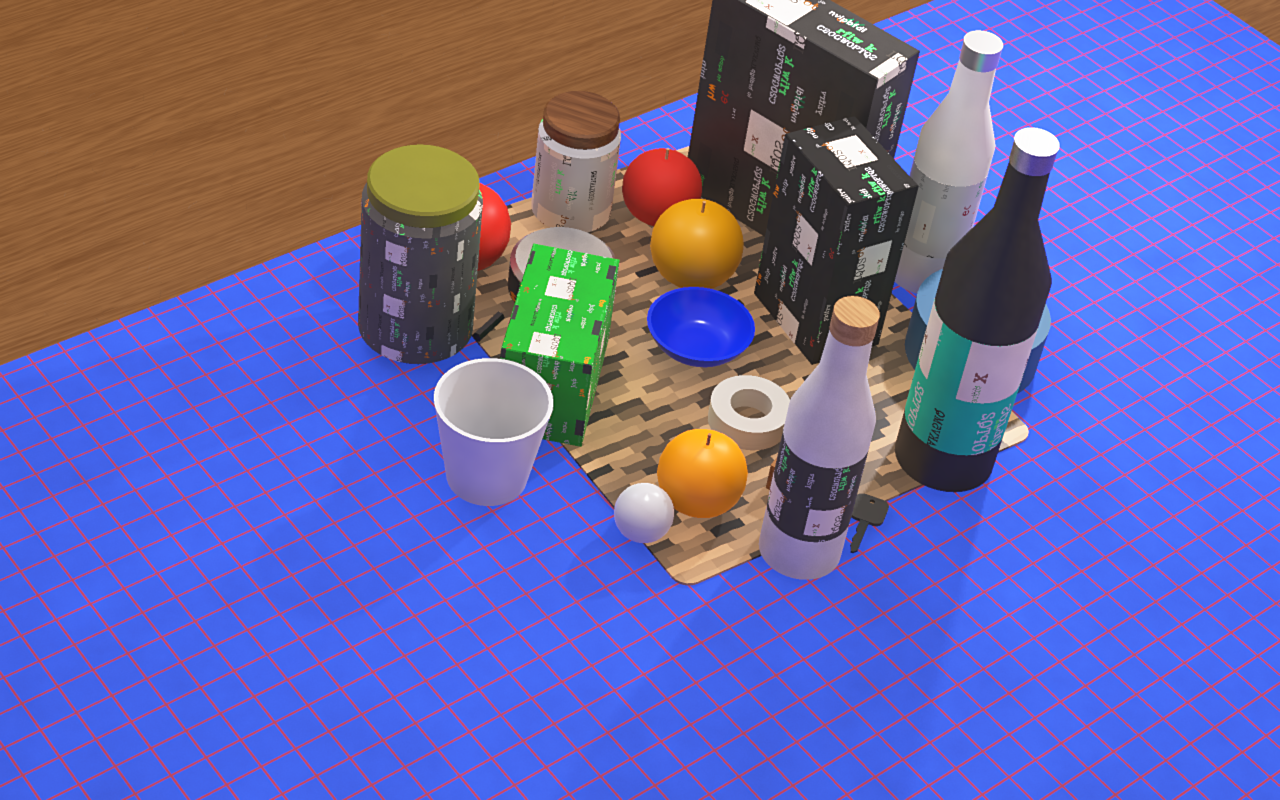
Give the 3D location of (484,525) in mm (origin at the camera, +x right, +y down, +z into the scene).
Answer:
(-111, 90, 1592)

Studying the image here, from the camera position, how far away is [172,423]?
1629mm

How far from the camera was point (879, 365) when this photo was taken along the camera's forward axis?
1.755m

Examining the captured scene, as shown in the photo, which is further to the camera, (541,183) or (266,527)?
(541,183)

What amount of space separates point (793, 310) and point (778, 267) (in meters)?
0.036

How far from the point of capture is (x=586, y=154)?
5.793 feet

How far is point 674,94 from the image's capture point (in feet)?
11.316

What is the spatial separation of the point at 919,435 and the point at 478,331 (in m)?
0.349

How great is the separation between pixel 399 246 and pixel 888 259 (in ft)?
1.230

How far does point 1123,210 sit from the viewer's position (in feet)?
6.352

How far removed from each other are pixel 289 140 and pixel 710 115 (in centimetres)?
155.7

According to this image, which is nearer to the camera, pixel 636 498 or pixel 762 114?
pixel 636 498

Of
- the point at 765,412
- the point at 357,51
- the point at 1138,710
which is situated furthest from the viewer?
the point at 357,51

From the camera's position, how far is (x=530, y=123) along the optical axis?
11.013ft

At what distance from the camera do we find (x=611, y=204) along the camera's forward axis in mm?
1830

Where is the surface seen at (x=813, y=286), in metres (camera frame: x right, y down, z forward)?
(0.133, -0.087, 1.710)

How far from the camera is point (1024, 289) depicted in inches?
60.34
